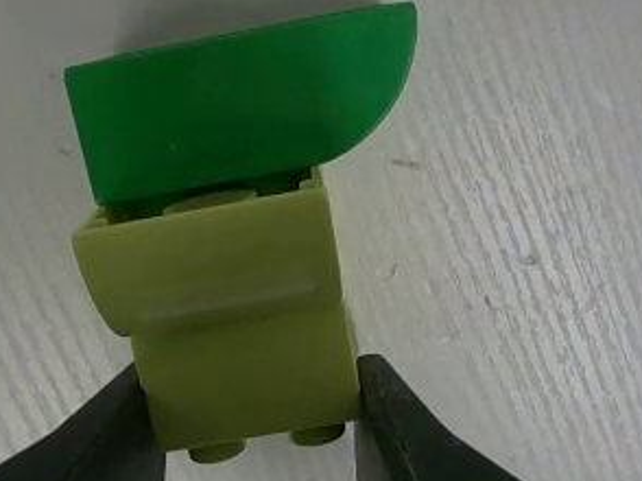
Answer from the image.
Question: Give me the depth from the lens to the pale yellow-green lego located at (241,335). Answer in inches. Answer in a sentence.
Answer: The depth of the pale yellow-green lego located at (241,335) is 4.9 inches.

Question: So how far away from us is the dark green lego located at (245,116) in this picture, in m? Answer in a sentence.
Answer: The distance between the lens and the dark green lego located at (245,116) is 0.119 meters.

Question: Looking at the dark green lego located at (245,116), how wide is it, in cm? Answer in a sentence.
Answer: The dark green lego located at (245,116) measures 2.1 centimeters across.

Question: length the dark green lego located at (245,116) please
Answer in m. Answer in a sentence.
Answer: The estimated length of the dark green lego located at (245,116) is 0.046 meters.

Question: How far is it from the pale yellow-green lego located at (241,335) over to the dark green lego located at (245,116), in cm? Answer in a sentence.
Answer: A straight line from the pale yellow-green lego located at (241,335) to the dark green lego located at (245,116) would be 3.1 centimeters long.

